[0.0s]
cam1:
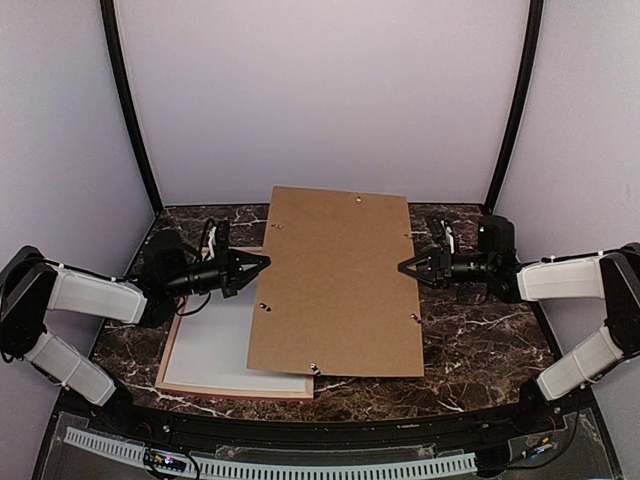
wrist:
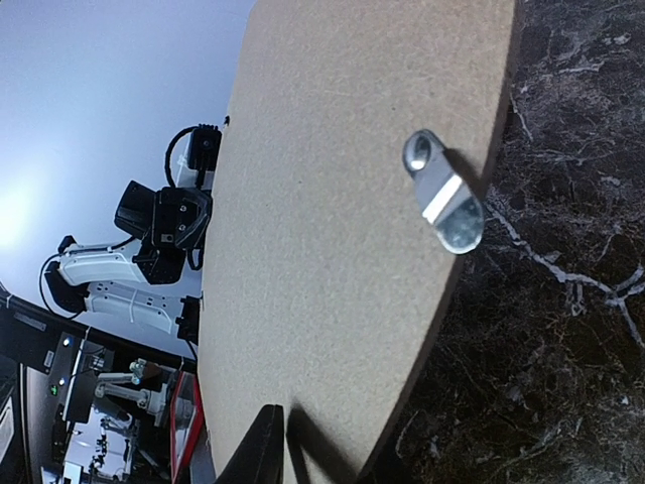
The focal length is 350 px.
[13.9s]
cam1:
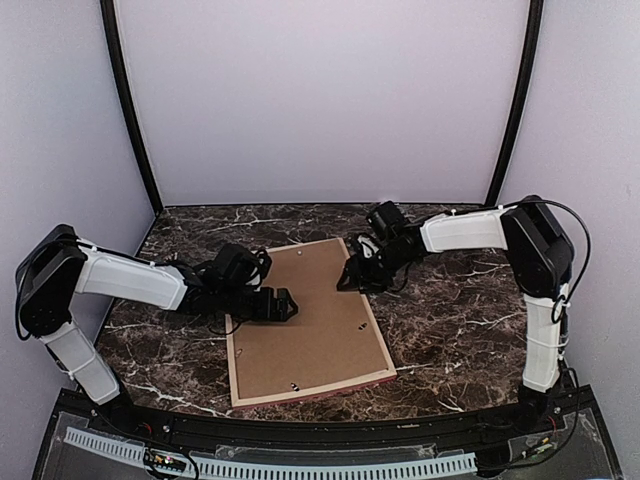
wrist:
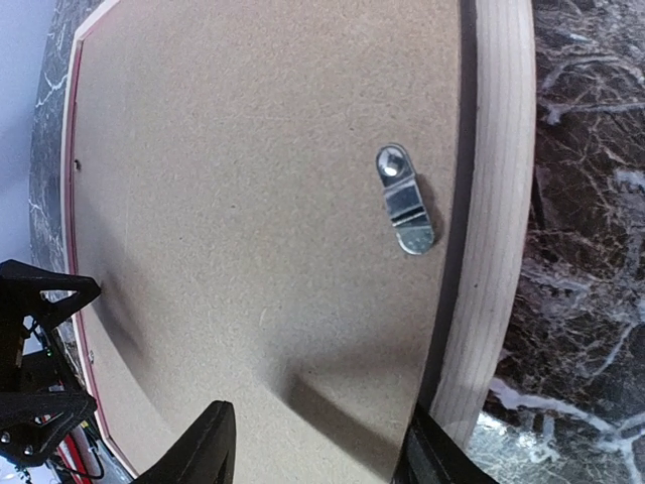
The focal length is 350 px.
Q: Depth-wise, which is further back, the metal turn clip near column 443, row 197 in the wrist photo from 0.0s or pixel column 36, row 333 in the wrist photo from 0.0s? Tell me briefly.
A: Farther: pixel column 36, row 333 in the wrist photo from 0.0s
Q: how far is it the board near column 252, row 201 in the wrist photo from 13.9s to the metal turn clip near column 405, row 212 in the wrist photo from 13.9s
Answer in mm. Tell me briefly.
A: I'd say 52 millimeters.
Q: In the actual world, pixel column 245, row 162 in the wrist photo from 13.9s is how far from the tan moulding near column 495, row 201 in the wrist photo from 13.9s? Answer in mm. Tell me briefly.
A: My estimate is 76 millimeters.
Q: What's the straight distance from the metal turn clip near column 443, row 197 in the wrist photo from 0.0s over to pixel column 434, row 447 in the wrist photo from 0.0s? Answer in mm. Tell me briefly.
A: They're about 245 millimeters apart.
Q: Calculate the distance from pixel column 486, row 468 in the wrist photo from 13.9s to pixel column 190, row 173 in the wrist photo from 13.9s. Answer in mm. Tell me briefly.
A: Straight line: 159 millimeters.
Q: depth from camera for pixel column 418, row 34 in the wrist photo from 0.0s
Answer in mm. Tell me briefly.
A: Pixel column 418, row 34 in the wrist photo from 0.0s sits about 72 millimeters away.
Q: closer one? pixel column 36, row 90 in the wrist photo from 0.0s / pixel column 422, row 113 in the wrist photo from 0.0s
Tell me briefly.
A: Pixel column 422, row 113 in the wrist photo from 0.0s, by the look of it.
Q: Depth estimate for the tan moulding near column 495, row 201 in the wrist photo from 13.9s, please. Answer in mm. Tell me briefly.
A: 67 millimeters from the camera.
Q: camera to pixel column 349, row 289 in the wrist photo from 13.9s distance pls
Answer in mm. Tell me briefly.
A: The depth is 89 millimeters.
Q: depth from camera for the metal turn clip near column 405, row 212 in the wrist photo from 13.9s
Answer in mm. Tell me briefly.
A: Estimated at 77 millimeters.
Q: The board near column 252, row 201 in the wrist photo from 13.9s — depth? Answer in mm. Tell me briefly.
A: 108 millimeters.
